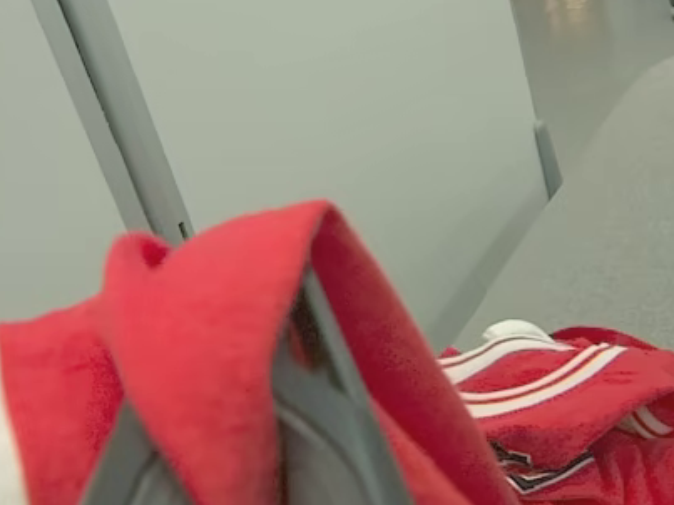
Query: Which of the striped jersey at column 621, row 453 or point column 467, row 29 is the shorter distance from the camera?
[A] the striped jersey at column 621, row 453 [B] point column 467, row 29
Result: A
Query: Check whether point column 310, row 132 lies at a greater depth than point column 109, row 194.
[A] No [B] Yes
Result: B
Query: Tell me: point column 338, row 69 or point column 179, row 129, which is nearer the camera?
[A] point column 179, row 129 [B] point column 338, row 69
Result: A
Query: Taking depth into account, what's the distance between point column 179, row 129 and the striped jersey at column 621, row 453?
[A] 81.3 cm [B] 48.9 cm
Result: B
